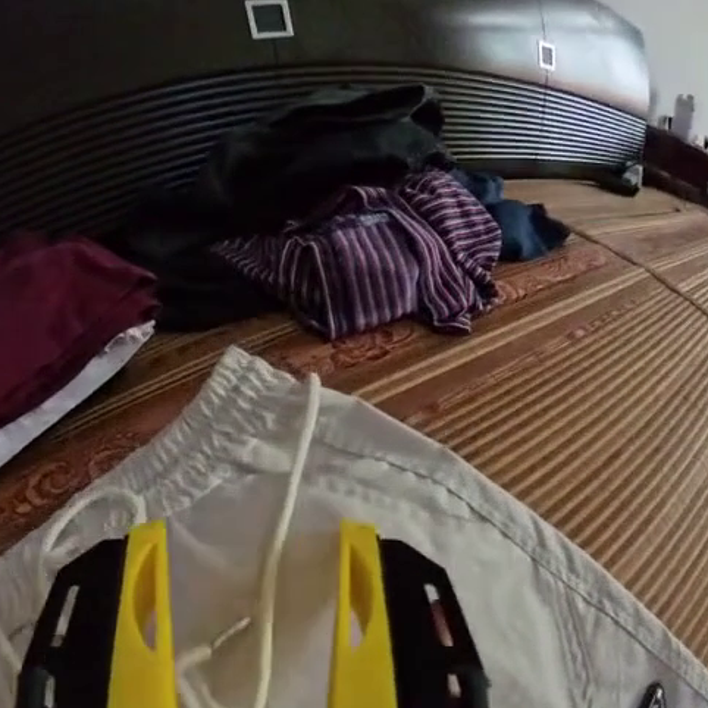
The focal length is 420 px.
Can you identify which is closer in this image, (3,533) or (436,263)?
(3,533)

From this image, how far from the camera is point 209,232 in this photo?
60.2 centimetres

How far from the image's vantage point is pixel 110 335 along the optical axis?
1.107ft

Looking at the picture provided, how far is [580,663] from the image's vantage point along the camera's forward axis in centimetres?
20.8

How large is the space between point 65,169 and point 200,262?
0.33 m

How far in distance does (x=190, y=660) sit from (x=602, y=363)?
485 mm

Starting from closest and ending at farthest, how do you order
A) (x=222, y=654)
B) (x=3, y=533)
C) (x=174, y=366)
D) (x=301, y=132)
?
1. (x=222, y=654)
2. (x=3, y=533)
3. (x=174, y=366)
4. (x=301, y=132)

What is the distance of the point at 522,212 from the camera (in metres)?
0.65

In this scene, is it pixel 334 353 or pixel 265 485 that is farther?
pixel 334 353

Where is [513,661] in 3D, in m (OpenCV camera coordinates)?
(0.108, 0.172, 0.204)

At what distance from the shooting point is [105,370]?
348 millimetres

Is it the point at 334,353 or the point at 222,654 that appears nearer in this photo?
the point at 222,654

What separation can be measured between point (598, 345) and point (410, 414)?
0.887ft

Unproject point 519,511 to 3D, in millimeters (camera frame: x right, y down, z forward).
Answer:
(124, 105, 285)

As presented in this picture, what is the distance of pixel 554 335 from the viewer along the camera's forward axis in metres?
0.48

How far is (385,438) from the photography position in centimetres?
31.0

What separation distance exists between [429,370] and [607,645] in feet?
0.91

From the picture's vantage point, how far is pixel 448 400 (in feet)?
1.26

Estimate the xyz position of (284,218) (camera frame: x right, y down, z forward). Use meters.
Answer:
(-0.081, -0.176, 0.536)

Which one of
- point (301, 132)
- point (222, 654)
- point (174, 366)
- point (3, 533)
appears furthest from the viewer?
point (301, 132)

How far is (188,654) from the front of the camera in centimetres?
17.6

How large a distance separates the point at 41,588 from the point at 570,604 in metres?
0.36

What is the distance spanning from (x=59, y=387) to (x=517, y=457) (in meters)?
0.40
